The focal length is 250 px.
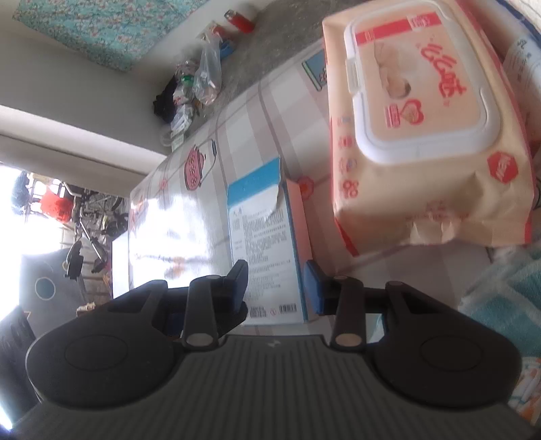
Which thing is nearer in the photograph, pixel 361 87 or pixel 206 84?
pixel 361 87

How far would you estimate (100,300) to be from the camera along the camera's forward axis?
2159mm

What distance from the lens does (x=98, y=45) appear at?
1119 mm

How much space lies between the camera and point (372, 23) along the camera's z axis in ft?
0.39

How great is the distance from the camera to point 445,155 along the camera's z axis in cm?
8.8

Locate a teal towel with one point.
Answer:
[507, 298]

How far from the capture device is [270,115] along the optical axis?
25.0 centimetres

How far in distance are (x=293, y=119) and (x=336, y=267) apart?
0.14 meters

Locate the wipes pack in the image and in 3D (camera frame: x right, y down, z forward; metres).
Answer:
(423,135), at (0.066, -0.032, 0.096)

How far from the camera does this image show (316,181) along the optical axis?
20.0 centimetres

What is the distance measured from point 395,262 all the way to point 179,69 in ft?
5.72

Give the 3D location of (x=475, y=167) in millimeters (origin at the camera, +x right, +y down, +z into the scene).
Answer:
(82, -17, 79)

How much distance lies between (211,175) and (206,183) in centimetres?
1.4

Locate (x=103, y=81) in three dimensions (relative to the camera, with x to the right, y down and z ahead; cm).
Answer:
(-118.8, -88.3, 130.0)

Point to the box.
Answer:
(264, 244)

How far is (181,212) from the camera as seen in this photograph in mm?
335

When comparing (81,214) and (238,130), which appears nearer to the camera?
(238,130)

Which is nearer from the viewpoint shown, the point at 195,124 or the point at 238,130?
the point at 238,130

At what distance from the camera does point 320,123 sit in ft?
0.68

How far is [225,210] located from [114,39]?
172.3 cm
